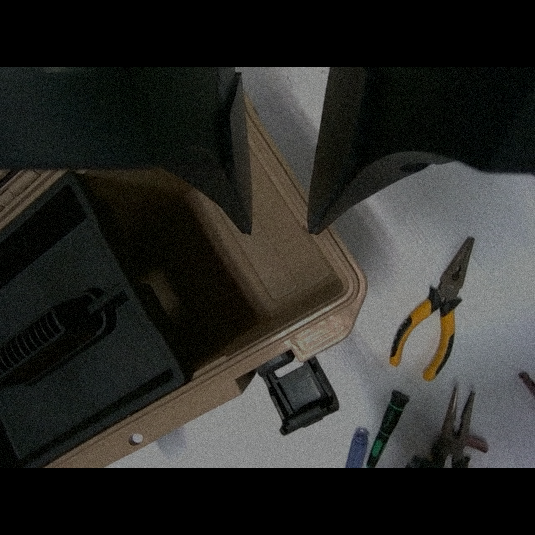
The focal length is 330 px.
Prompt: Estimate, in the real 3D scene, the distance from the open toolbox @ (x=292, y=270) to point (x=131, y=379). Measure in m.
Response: 0.209

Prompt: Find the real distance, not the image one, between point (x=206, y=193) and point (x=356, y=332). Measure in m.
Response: 0.329

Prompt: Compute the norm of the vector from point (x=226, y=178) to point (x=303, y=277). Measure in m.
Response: 0.319

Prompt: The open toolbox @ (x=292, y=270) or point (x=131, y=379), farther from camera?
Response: open toolbox @ (x=292, y=270)

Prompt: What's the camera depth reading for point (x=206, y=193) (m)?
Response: 0.099

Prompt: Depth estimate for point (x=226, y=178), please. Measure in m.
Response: 0.085

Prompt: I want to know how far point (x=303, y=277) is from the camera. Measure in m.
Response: 0.396

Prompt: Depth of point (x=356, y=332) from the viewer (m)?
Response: 0.386

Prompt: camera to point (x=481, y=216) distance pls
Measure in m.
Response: 0.351

